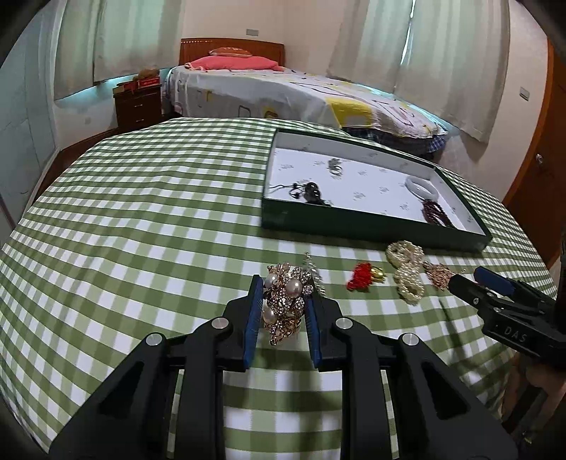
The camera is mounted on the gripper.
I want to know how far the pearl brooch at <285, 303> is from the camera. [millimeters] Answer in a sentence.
The depth is 109 mm.
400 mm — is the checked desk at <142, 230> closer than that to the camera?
Yes
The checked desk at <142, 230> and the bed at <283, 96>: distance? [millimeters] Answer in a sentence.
That's roughly 629 mm.
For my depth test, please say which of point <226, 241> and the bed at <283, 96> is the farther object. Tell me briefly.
The bed at <283, 96>, I'd say.
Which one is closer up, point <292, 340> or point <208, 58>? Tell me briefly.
Point <292, 340>, by the look of it.
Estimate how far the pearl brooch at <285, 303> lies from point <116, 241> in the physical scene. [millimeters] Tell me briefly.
About 174 mm.
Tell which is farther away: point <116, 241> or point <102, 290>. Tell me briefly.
Looks like point <116, 241>.
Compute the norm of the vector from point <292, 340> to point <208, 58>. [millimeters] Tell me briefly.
Just about 2308 mm.
